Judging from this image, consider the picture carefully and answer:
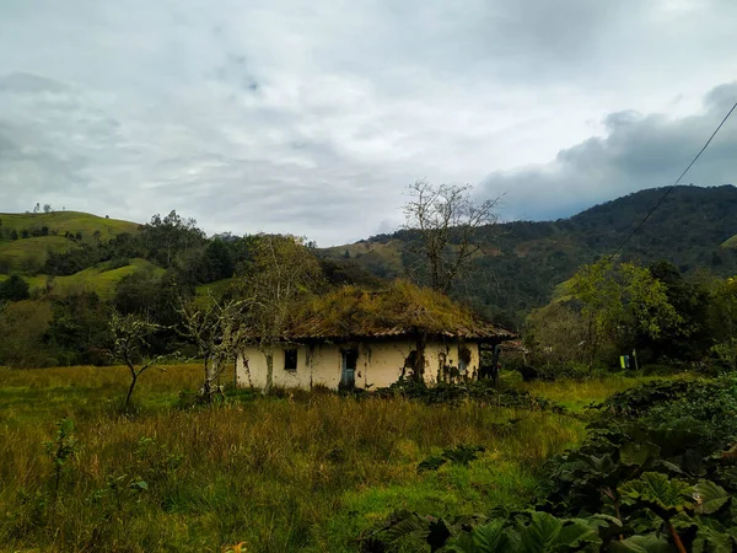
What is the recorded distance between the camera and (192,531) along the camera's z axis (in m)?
4.90

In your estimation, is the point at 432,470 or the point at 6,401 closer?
the point at 432,470

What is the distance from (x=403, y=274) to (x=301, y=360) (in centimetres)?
1298

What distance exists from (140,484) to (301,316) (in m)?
15.5

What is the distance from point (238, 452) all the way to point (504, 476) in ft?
12.3

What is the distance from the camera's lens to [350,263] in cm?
4859

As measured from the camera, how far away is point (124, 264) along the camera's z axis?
78.6 metres

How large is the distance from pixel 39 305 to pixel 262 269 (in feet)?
89.3

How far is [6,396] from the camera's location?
16.8 m

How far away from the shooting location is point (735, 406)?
6512 mm

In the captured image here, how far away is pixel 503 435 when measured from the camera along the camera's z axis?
28.9ft

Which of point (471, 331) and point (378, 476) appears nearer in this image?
point (378, 476)

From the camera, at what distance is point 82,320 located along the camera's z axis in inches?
1775

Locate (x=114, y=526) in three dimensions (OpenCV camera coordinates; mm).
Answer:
(-2437, 2401, 4613)

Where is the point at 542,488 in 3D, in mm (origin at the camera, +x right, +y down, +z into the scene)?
(1865, 2273, 5152)

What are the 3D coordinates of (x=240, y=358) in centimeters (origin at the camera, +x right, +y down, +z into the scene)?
(-573, 364, 2142)

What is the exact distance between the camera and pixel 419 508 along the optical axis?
5473 millimetres

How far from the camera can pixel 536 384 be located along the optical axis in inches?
887

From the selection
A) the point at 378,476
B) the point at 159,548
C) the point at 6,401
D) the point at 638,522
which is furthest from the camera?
the point at 6,401

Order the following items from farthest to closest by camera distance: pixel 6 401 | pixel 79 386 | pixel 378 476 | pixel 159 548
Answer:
pixel 79 386 > pixel 6 401 > pixel 378 476 > pixel 159 548

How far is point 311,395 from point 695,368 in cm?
2118

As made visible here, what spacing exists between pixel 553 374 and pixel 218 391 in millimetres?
19019
